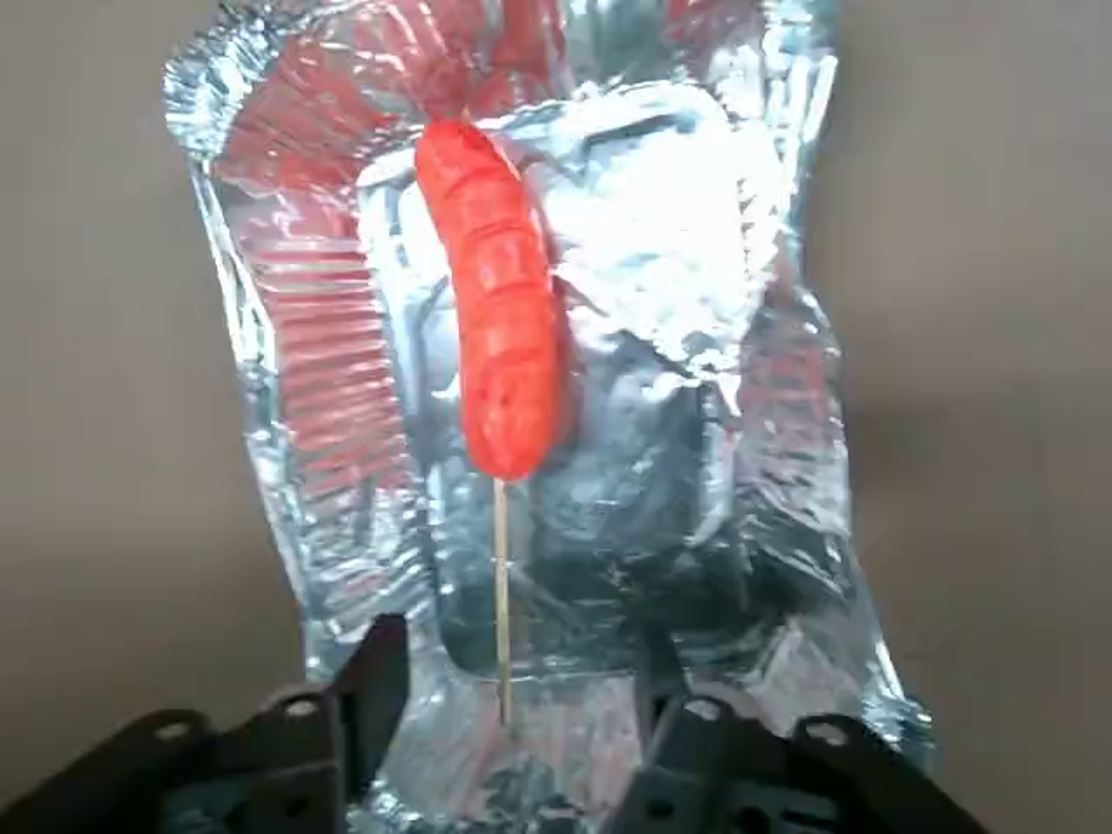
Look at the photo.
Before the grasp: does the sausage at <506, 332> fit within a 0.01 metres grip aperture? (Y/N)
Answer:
N.
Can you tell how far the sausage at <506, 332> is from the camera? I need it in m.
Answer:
0.193 metres.
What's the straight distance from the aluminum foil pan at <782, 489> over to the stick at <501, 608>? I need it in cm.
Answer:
10.0 centimetres.
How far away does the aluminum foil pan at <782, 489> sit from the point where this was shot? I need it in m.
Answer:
0.173 metres.
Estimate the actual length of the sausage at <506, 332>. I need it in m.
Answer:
0.099 metres.
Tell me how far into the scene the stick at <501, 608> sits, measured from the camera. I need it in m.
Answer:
0.220 metres.
